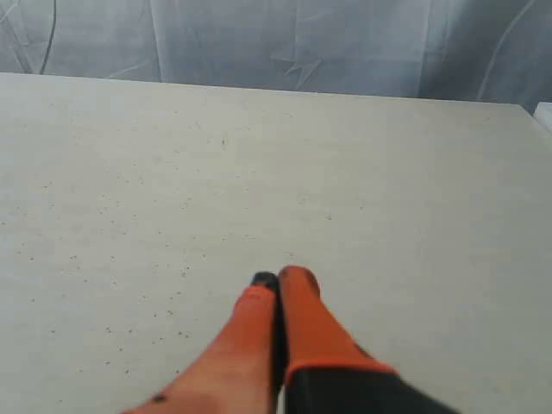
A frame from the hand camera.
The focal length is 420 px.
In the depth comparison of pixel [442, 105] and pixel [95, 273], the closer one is pixel [95, 273].
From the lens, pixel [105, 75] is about 80.5 centimetres away.
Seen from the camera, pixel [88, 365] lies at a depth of 27.9 centimetres.
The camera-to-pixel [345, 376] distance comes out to 6.8 centimetres.
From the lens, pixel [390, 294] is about 34.0 centimetres away.
